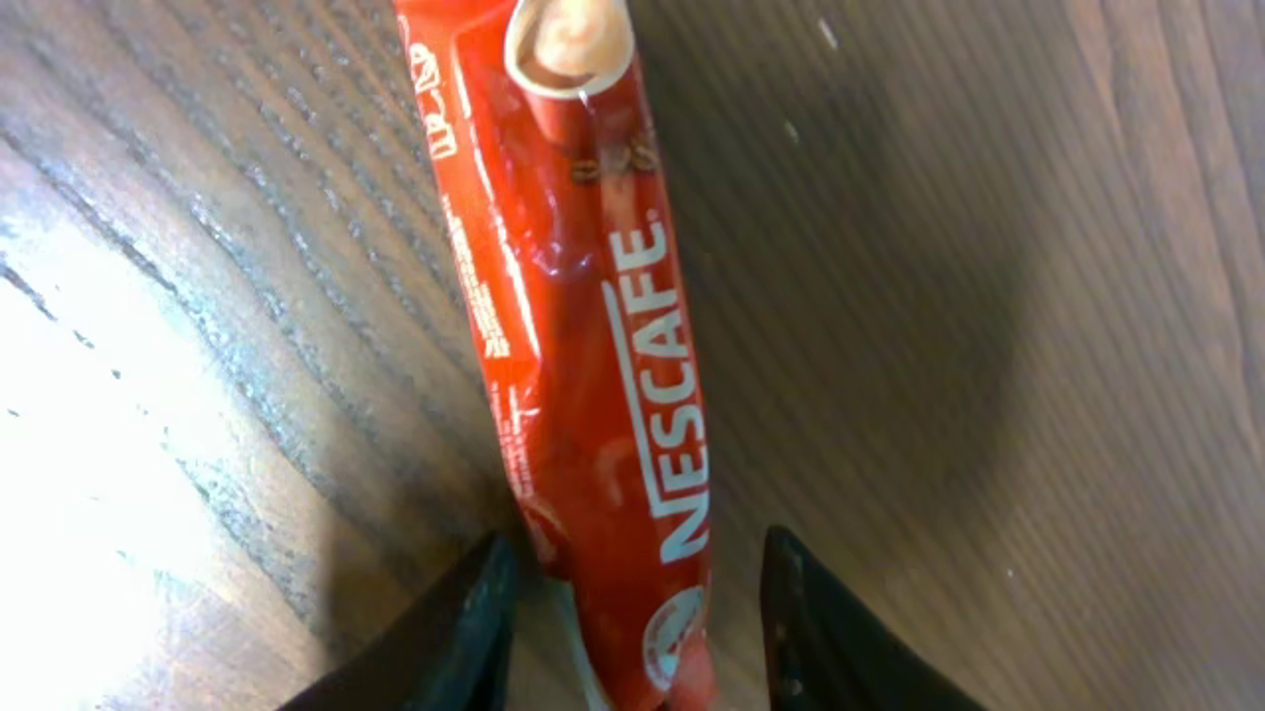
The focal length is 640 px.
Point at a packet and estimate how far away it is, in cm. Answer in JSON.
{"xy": [524, 70], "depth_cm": 7.2}
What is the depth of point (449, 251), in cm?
9.2
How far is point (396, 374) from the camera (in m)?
0.091
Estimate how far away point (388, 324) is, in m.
0.090
